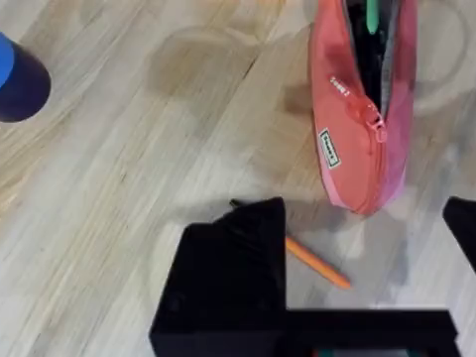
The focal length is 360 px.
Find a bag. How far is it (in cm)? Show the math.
Position in the image: (358, 80)
Edge pixels: (313, 107), (412, 107)
Apparent size = 412 − 313 = 99 px
Physical size ≈ 8.9 cm
Depth = focal length × physical size ÷ apparent size = 360 × 8.9 ÷ 99 = 32.4 cm
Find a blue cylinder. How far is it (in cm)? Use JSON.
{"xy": [10, 78], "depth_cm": 32.5}
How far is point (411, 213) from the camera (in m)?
0.380
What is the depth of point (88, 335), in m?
0.342
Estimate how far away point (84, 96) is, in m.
0.381
